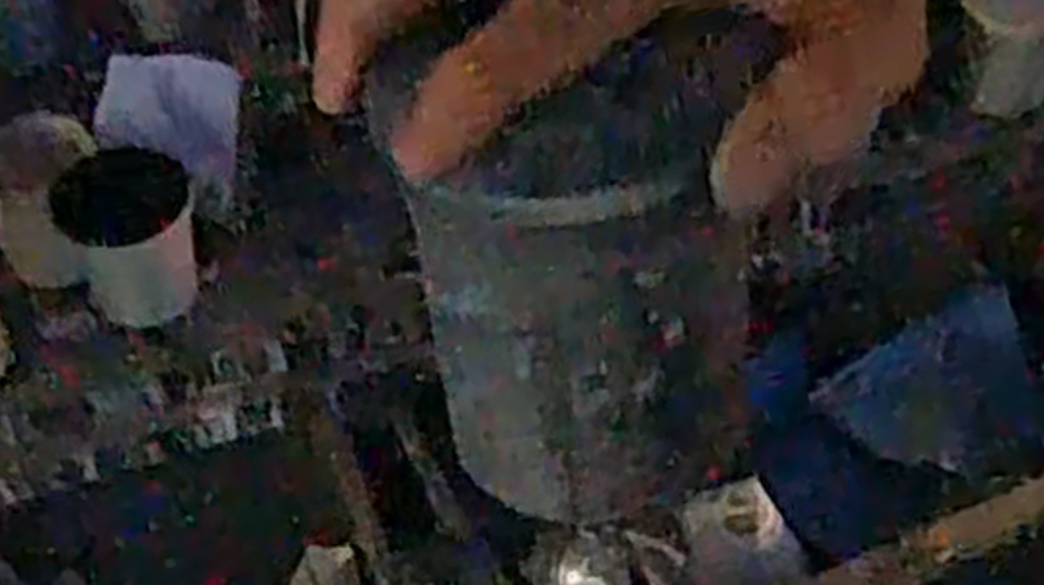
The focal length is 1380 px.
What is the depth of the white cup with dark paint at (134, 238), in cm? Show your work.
Endpoints: (128, 144), (128, 332)
Actual size ≈ 10.7 cm
Apparent size = 332 − 144 = 188 px
Distance = focal length × actual size ÷ apparent size = 1380 × 10.7 ÷ 188 = 78.5 cm
